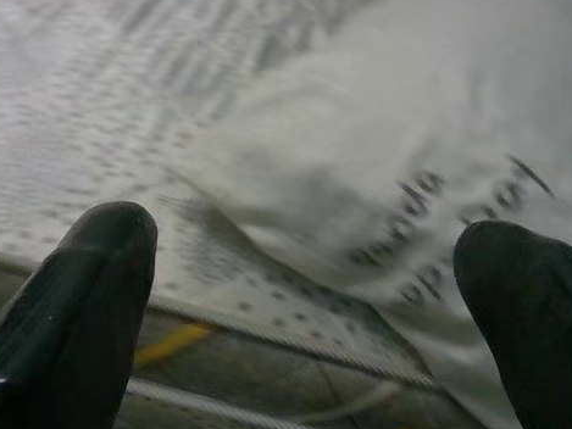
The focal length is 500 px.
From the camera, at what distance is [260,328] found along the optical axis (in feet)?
1.188

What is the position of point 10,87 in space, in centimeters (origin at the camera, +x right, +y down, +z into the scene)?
(-25.2, -11.7, 44.6)

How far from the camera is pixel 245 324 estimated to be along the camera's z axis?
0.360 meters

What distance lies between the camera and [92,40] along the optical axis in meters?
0.521

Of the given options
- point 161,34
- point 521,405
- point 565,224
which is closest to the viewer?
point 521,405

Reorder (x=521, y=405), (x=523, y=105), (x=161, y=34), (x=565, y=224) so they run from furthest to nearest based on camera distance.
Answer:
1. (x=161, y=34)
2. (x=523, y=105)
3. (x=565, y=224)
4. (x=521, y=405)

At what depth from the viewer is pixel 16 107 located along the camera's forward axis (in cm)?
43.2

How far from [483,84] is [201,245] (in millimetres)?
243

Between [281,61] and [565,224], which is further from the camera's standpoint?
[281,61]

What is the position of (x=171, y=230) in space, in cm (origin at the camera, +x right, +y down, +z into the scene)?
(-9.1, 1.3, 39.3)

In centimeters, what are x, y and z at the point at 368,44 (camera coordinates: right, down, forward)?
(6.6, -13.5, 39.2)

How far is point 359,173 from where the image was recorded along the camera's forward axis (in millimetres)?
328

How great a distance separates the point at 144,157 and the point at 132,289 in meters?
0.368

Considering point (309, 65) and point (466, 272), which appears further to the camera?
point (309, 65)

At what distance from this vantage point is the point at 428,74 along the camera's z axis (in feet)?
1.178

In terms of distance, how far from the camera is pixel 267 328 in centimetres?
36.5

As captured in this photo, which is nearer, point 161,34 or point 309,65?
point 309,65

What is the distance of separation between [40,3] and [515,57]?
490mm

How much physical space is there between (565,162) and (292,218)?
0.620 ft

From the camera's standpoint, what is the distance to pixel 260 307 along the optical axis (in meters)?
0.373

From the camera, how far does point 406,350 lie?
386mm

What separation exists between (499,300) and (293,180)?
0.257 metres

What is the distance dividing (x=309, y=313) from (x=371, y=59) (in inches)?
7.88
